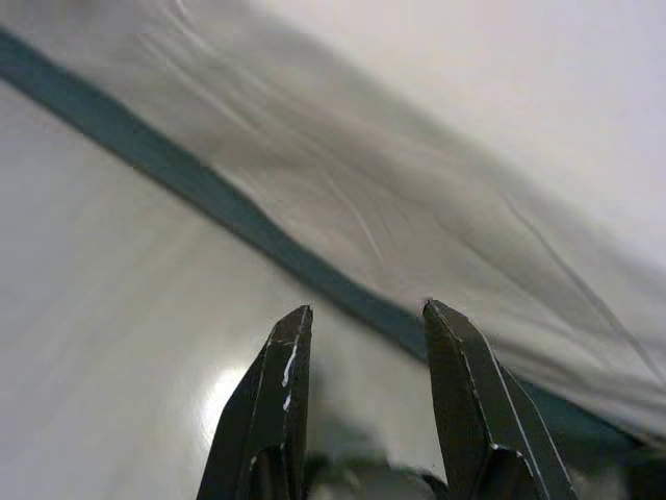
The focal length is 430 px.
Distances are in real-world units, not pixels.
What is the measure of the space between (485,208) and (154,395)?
1.568 feet

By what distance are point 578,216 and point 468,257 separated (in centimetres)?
8.0

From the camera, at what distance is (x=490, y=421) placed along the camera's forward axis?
0.071 metres

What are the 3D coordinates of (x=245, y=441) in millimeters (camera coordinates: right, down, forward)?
(-15, 32, 69)

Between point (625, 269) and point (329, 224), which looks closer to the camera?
point (625, 269)

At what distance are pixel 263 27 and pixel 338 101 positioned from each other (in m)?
0.063

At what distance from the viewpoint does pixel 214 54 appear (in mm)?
295

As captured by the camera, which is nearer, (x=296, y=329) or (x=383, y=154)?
(x=296, y=329)

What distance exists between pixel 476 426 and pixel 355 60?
0.218 m

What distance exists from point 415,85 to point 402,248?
0.133 meters

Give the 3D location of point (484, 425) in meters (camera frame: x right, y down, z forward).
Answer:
(0.025, 0.029, 0.070)

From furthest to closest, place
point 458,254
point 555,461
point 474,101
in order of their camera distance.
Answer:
point 458,254 > point 474,101 > point 555,461

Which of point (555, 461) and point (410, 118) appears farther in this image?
point (410, 118)

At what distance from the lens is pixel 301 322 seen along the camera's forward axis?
0.324 feet

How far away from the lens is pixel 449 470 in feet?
0.276

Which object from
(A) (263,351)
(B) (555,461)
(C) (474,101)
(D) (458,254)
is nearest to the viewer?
(B) (555,461)

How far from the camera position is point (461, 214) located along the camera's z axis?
0.892 feet

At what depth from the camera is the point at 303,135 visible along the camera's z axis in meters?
0.305

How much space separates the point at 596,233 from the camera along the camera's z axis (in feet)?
0.755

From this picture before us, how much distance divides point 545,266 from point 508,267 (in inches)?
0.96

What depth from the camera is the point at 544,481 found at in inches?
2.48

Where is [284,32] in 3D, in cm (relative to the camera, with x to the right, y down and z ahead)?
(-3.0, -12.9, 25.1)

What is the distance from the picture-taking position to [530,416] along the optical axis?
0.239ft
